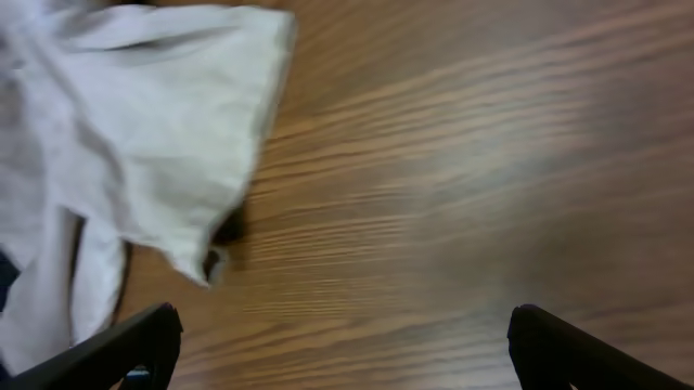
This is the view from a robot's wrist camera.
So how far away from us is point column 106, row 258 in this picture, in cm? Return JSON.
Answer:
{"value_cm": 39.3}
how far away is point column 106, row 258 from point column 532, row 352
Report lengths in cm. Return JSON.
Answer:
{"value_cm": 44.1}
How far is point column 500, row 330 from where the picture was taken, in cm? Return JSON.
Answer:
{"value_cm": 22.8}
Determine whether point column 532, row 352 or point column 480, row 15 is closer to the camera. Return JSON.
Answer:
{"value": "point column 532, row 352"}
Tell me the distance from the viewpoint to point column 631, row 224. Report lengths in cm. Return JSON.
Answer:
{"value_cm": 19.6}
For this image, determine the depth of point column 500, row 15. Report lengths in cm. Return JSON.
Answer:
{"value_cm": 21.9}
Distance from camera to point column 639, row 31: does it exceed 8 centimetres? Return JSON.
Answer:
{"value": true}
